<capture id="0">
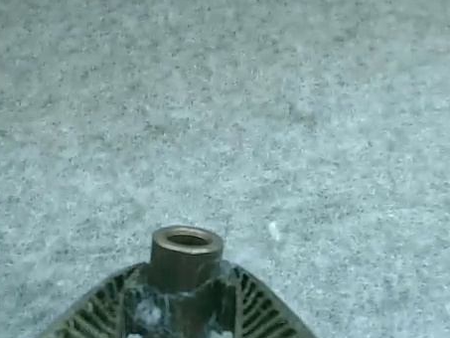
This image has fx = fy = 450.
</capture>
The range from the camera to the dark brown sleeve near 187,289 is 10.3 cm.
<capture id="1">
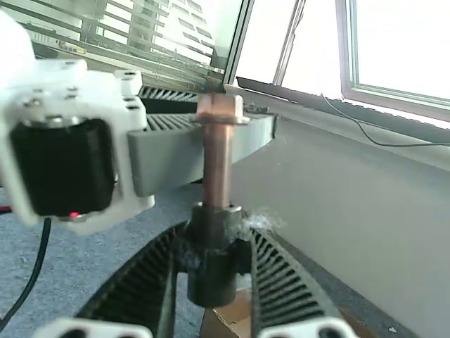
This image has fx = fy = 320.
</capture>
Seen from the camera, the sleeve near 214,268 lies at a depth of 10.5 cm.
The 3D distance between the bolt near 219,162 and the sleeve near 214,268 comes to 3.5 cm.
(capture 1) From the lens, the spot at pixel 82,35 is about 58.2 cm away.
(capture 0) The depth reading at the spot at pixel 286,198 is 21.0 cm.
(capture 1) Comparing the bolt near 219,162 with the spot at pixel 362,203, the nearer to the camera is the bolt near 219,162.
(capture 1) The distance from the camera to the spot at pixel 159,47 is 67.3 cm.
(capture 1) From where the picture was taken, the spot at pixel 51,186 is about 10.4 cm away.
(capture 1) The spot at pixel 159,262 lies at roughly 10.0 cm from the camera.
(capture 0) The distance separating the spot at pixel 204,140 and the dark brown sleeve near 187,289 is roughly 13.0 cm.
